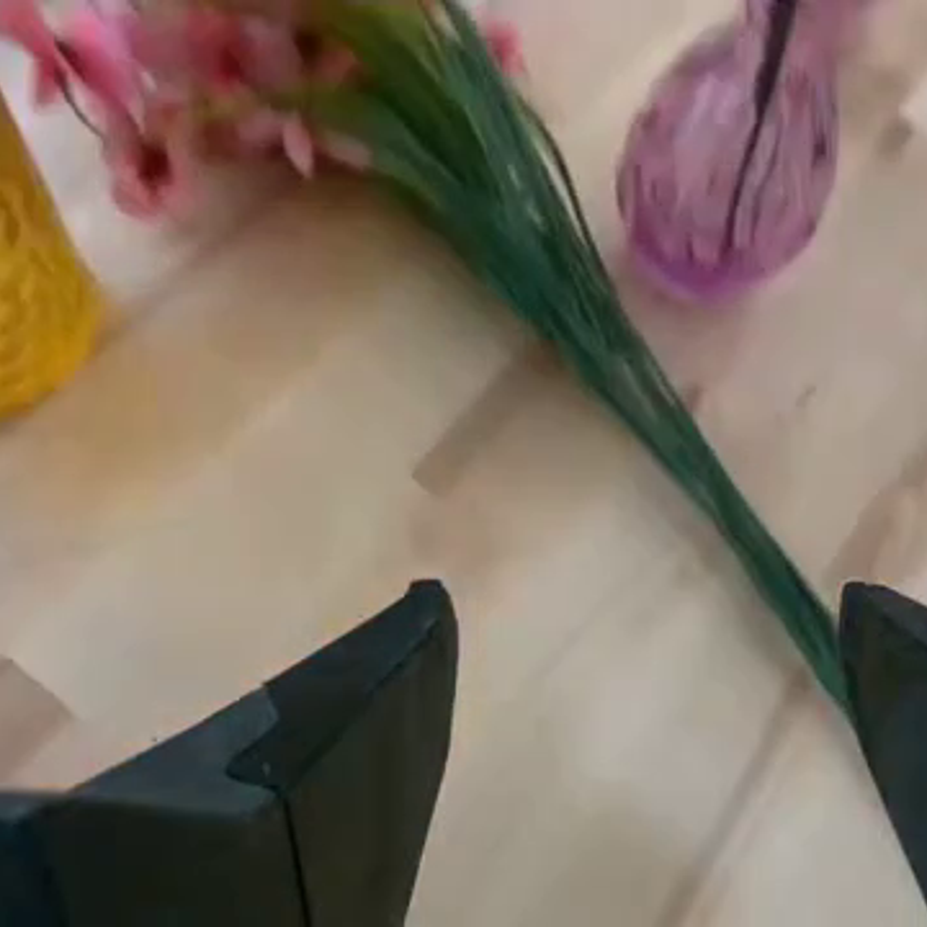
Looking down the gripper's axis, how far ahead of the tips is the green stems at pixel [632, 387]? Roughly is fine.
13 centimeters
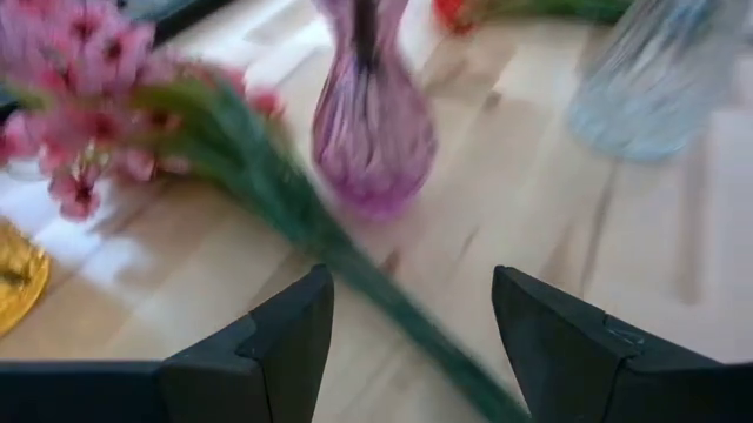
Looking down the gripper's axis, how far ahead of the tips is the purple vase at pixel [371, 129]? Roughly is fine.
7 centimeters
